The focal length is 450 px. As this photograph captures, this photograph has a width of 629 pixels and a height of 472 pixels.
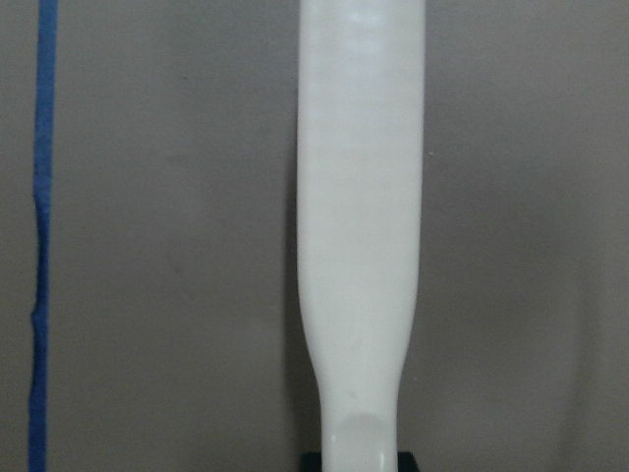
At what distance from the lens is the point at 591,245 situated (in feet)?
0.772

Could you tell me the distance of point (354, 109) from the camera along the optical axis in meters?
0.123

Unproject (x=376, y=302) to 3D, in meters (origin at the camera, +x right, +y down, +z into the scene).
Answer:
(0.017, 0.019, 0.124)

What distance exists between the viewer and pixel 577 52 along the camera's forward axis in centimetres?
23.0

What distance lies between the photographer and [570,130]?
0.762ft

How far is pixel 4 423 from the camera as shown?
24.6 centimetres

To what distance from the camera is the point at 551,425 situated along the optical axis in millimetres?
240

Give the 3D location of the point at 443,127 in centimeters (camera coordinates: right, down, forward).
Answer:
(6.6, -5.5, 23.4)

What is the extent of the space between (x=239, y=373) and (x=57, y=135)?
158 millimetres

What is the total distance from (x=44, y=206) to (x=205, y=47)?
120 millimetres

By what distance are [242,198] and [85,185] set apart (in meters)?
0.083

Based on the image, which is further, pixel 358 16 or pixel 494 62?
pixel 494 62

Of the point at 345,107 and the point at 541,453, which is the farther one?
the point at 541,453

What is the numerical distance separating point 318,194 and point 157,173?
143 mm

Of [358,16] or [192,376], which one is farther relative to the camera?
[192,376]

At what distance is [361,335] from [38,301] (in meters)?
0.201

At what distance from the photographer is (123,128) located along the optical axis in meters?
0.237

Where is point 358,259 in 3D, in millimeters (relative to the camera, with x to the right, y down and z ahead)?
(12, 7, 124)

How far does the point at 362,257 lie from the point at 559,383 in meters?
0.179

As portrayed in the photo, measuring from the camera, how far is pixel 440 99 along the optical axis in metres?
0.233

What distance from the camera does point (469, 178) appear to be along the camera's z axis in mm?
235
